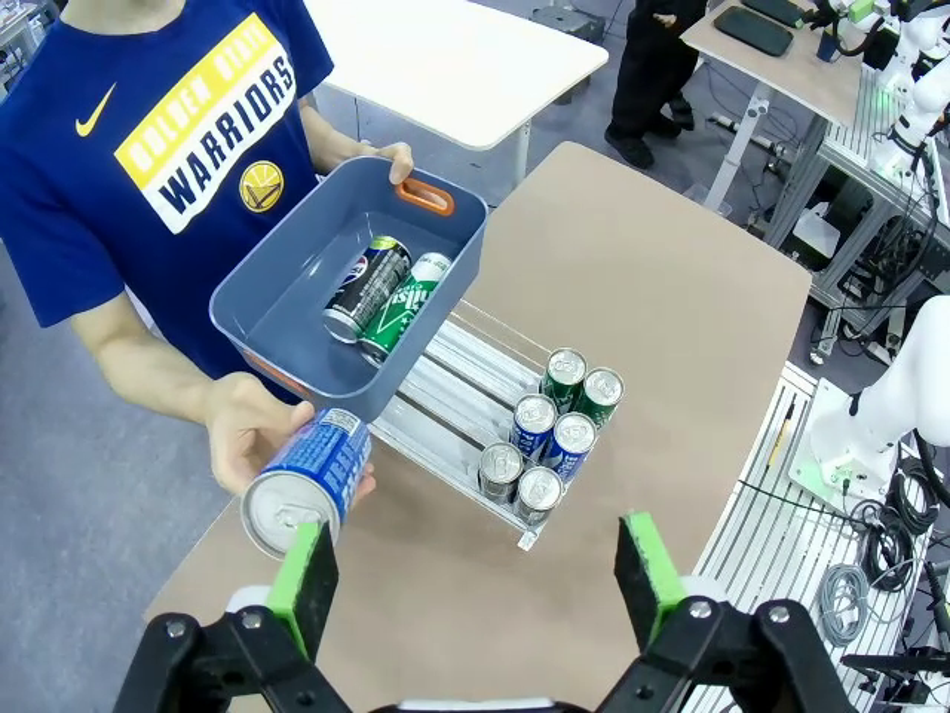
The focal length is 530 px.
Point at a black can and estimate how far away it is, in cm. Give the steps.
Pixel: (380, 268)
Endpoints: (332, 333), (401, 243)
Apparent size = sqrt((401 - 332)^2 + (333 - 243)^2) = 113 px
Actual size ≈ 12.8 cm
Depth = focal length * actual size / apparent size = 530 * 12.8 / 113 = 60.0 cm
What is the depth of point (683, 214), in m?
0.975
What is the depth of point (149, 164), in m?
0.461
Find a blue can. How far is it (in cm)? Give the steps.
Pixel: (536, 412)
Endpoints: (514, 421), (551, 432)
Apparent size = sqrt((551 - 514)^2 + (432 - 421)^2) = 39 px
Actual size ≈ 4.6 cm
Depth = focal length * actual size / apparent size = 530 * 4.6 / 39 = 62.5 cm
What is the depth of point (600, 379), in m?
0.654
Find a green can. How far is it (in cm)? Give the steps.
Pixel: (388, 327)
Endpoints: (366, 357), (438, 254)
Apparent size = sqrt((438 - 366)^2 + (357 - 254)^2) = 126 px
Actual size ≈ 14.2 cm
Depth = focal length * actual size / apparent size = 530 * 14.2 / 126 = 59.7 cm
